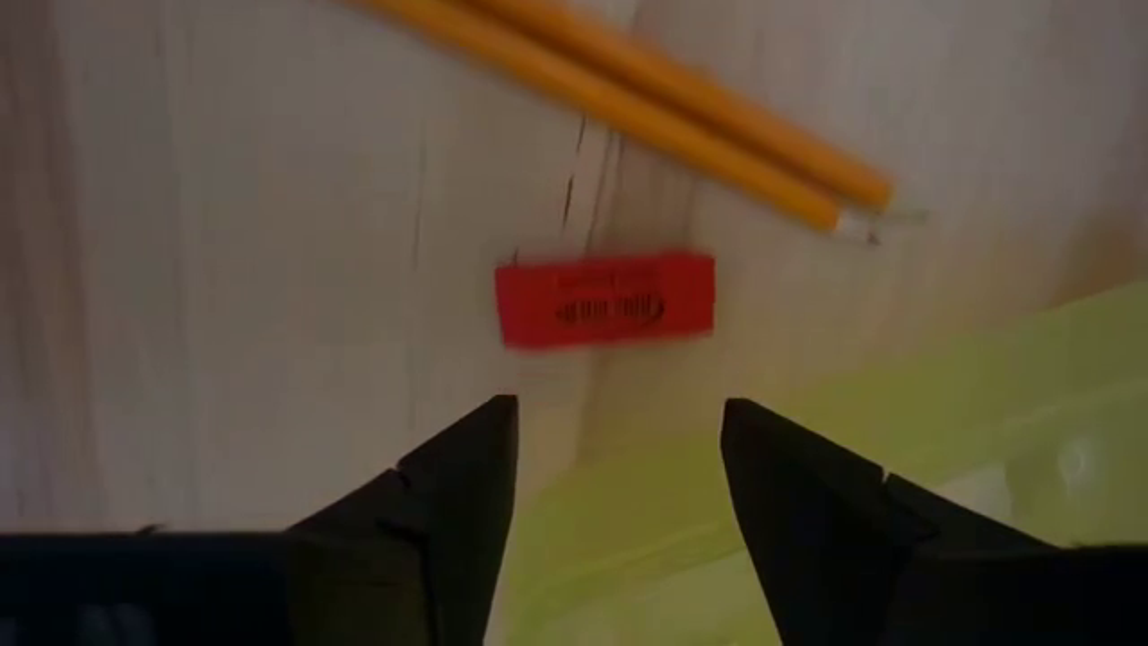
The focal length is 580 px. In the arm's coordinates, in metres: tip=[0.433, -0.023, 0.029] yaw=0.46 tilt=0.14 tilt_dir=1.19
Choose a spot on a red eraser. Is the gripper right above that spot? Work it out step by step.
Red eraser: pixel (608, 298)
Where the gripper would land: (599, 358)
Error right in the picture ≈ 0.001 m
Error up in the picture ≈ 0.017 m
Picture right, in the arm's axes = (cos(yaw), sin(yaw)) = (cos(0.46), sin(0.46)) = (0.896, 0.444)
Picture up, in the arm's axes = (-sin(yaw), cos(yaw)) = (-0.444, 0.896)
Move = error right × picture right + error up × picture up = 0.001 × (0.896, 0.444) + 0.017 × (-0.444, 0.896) = (-0.007, 0.016) m
Target = tip + move = (0.433, -0.023) + (-0.007, 0.016) = (0.426, -0.007) m
Distance to move = √((-0.007)² + 0.016²) = 0.017 m
Lined up (within 0.02 m)? 0.017 < 0.02, so yes
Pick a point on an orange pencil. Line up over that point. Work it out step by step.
Orange pencil: pixel (673, 115)
Where the gripper would land: (599, 358)
Error right in the picture ≈ 0.015 m
Error up in the picture ≈ 0.060 m
Picture right, in the arm's axes = (cos(yaw), sin(yaw)) = (cos(0.46), sin(0.46)) = (0.896, 0.444)
Picture up, in the arm's axes = (-sin(yaw), cos(yaw)) = (-0.444, 0.896)
Move = error right × picture right + error up × picture up = 0.015 × (0.896, 0.444) + 0.060 × (-0.444, 0.896) = (-0.013, 0.060) m
Target = tip + move = (0.433, -0.023) + (-0.013, 0.060) = (0.420, 0.037) m
Distance to move = √((-0.013)² + 0.060²) = 0.061 m
Lined up before the move (within 0.02 m)? 0.061 ≥ 0.02, so no
